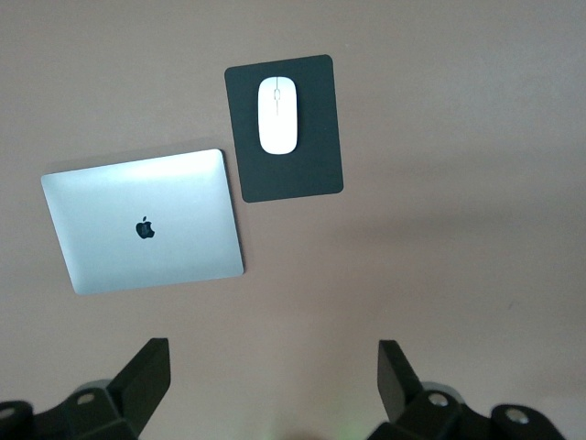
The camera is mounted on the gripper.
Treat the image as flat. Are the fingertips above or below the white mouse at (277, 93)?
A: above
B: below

B: below

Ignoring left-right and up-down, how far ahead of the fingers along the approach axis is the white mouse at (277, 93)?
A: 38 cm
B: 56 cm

A: 38 cm

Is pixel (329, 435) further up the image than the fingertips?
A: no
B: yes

A: no

